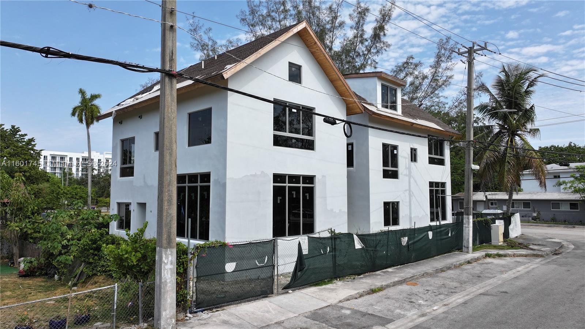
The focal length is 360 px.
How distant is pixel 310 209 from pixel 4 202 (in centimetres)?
1738

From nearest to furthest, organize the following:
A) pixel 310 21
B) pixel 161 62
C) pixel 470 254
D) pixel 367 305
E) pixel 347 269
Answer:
1. pixel 161 62
2. pixel 367 305
3. pixel 347 269
4. pixel 470 254
5. pixel 310 21

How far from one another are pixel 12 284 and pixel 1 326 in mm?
7508

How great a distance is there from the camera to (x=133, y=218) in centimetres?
1638

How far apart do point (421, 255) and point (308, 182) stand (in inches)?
219

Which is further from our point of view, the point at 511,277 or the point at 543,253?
the point at 543,253

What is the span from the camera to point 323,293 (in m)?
9.89

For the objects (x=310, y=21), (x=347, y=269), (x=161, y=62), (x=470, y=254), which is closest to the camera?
(x=161, y=62)

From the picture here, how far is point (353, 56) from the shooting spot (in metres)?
34.2

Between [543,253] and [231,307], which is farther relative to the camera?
[543,253]

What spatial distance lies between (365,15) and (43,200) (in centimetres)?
2984

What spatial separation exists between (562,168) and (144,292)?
54626mm

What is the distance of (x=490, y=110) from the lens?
24859 mm

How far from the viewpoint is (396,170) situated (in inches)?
767

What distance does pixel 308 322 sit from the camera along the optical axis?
25.3 ft

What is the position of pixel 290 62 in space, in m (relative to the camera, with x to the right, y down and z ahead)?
(-0.08, -4.06, 14.29)

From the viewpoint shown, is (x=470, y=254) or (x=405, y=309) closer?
(x=405, y=309)

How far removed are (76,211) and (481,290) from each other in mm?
15268

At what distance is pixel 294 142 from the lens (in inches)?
555

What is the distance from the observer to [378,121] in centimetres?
1870

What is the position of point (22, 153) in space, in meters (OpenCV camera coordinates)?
(-32.59, -1.32, 43.28)

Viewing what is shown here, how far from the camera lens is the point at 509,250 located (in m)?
18.9

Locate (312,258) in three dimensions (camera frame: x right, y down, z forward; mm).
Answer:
(586, 2762, 10555)
